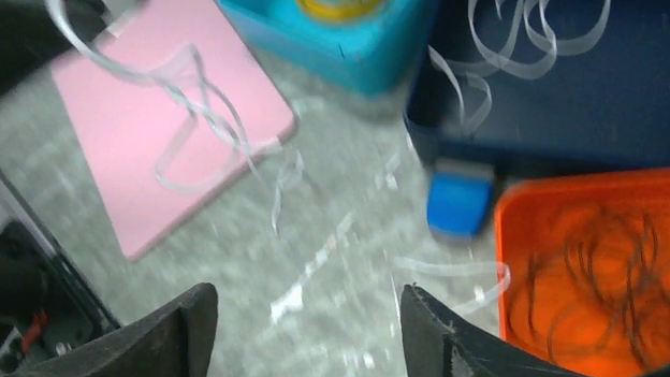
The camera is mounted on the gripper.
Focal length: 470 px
How much jaw opening does the blue eraser require, in cm? Just the number.

4.2

Distance of the yellow coil at pixel (325, 10) relative to the orange tray at pixel (641, 241), in cm? Just the number.

32.7

From the camera's point of view, which is nearer: the navy tray at pixel (623, 109) or the yellow coil?

navy tray

camera to the orange tray at pixel (641, 241) distance pls
I need it in cm. Just the number.

30.1

